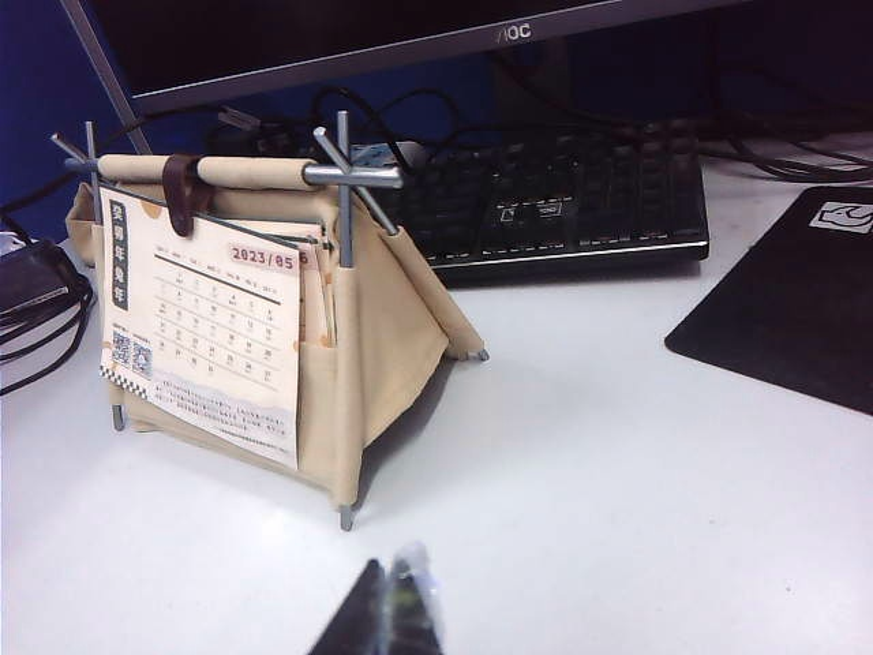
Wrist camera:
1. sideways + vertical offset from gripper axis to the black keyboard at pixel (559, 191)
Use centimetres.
Right 8.1 cm, down 6.3 cm.
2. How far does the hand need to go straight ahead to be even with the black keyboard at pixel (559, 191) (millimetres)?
About 352 mm.
